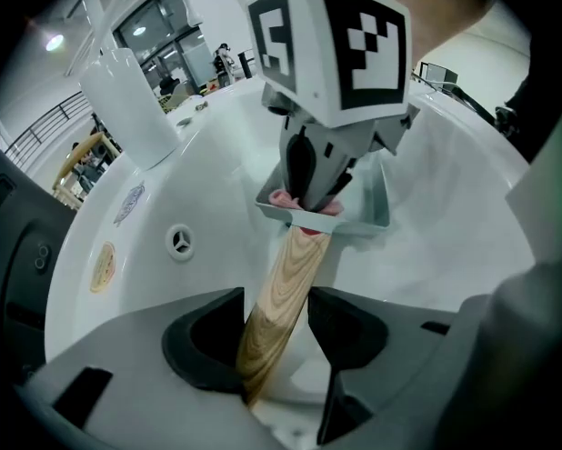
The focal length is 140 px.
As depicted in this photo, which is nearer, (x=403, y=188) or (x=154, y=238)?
(x=154, y=238)

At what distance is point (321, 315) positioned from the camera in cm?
7.4

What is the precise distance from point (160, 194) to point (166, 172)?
0.022 meters

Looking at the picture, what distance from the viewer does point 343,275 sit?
0.157m

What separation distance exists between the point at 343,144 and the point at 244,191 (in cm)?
16.1

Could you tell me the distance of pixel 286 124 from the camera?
0.121m

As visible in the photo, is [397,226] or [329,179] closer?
[329,179]

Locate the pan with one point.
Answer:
(379, 206)

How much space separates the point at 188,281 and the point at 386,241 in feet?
0.754

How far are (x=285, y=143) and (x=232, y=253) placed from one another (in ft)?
0.443

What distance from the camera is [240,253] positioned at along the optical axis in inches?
6.29

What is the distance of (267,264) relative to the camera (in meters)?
0.178

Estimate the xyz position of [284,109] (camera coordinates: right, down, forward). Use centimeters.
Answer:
(0.3, -8.9, 8.6)

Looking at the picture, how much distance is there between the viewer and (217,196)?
5.57 inches

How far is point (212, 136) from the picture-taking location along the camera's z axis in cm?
14.4

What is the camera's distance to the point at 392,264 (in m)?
0.150

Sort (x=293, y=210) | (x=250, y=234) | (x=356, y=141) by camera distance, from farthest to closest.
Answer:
1. (x=250, y=234)
2. (x=293, y=210)
3. (x=356, y=141)

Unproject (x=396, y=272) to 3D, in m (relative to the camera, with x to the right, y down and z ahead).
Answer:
(0.149, 0.062, 0.144)
